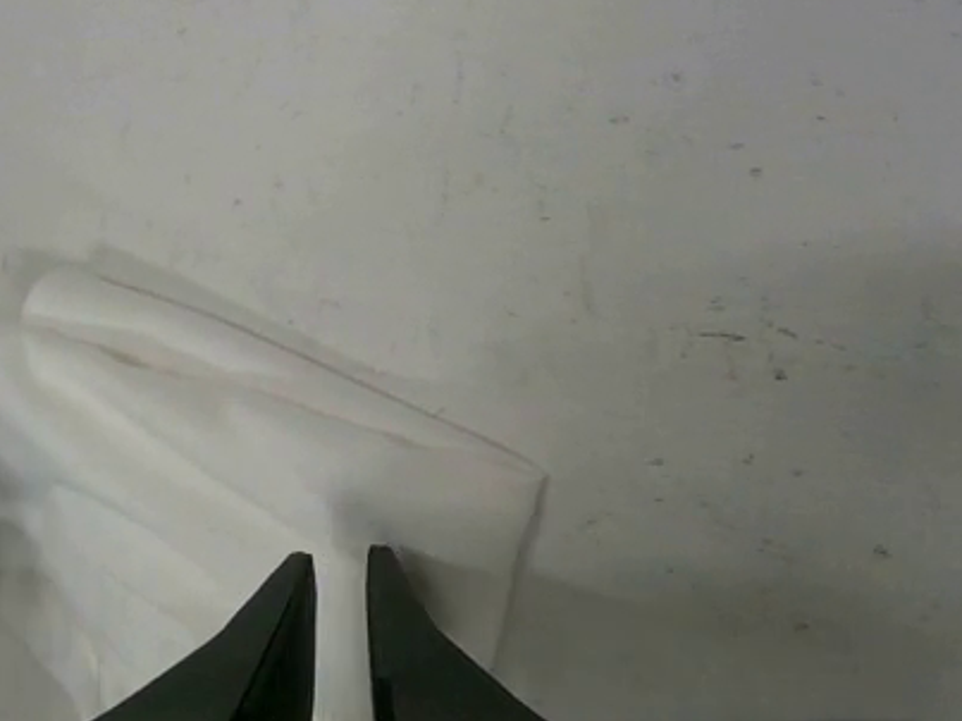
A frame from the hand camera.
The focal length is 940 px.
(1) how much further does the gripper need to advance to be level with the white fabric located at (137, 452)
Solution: 1.8 inches
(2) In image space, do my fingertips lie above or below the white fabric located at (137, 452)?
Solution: below
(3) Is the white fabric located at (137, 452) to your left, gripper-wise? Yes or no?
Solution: yes
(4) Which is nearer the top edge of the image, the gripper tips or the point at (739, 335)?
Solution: the point at (739, 335)
